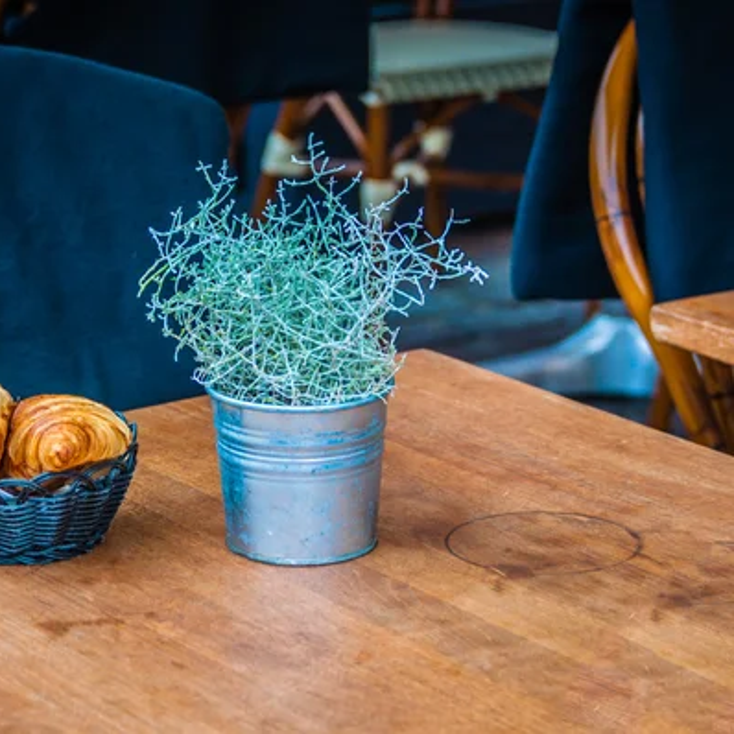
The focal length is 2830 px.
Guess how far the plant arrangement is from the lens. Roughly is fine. 2.0 m
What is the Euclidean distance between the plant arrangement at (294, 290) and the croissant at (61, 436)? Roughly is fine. 0.2 m
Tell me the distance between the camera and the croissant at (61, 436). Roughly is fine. 2.0 m
